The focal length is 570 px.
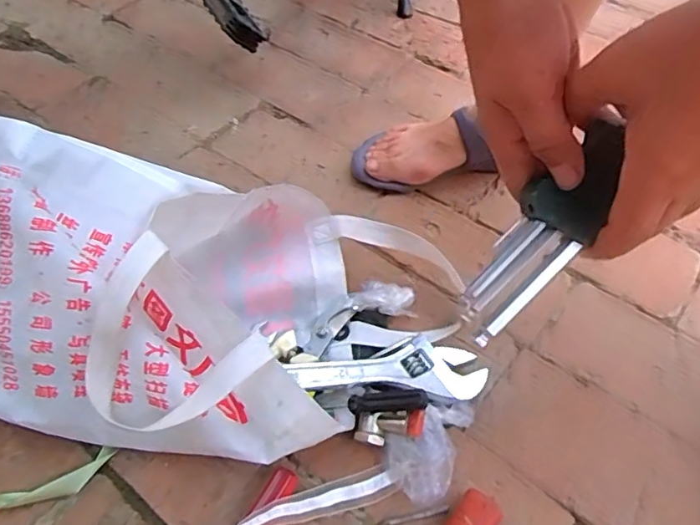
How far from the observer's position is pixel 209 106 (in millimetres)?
827

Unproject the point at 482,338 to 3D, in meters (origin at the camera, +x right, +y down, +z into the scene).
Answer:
(0.072, 0.041, 0.316)

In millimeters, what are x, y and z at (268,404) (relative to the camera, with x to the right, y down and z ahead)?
(-64, 112, 449)

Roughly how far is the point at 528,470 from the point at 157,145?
0.599 m

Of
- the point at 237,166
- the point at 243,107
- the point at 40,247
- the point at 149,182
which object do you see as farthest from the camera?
the point at 243,107

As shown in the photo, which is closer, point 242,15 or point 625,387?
point 625,387

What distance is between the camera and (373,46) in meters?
0.944

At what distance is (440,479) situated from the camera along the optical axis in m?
0.477

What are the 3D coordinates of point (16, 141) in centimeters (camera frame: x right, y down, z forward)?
(-29.8, -10.8, 49.2)

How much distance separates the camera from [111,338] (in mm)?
428

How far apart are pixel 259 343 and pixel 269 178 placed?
13.58 inches

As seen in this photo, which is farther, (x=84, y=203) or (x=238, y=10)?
(x=238, y=10)

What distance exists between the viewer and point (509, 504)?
48.8cm

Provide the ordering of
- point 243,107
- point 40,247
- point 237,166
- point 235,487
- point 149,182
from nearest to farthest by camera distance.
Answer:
1. point 40,247
2. point 235,487
3. point 149,182
4. point 237,166
5. point 243,107

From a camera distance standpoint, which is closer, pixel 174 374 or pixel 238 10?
pixel 174 374

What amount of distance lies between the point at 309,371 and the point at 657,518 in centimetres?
31.2

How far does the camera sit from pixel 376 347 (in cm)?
54.9

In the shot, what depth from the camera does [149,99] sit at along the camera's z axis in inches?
33.20

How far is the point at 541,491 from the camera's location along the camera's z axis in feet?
1.638

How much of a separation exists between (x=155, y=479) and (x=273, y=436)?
0.406 feet

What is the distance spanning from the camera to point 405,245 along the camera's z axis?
0.604 m

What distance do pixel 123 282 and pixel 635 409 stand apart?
1.555 ft

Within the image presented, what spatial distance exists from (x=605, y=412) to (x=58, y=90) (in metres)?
0.870
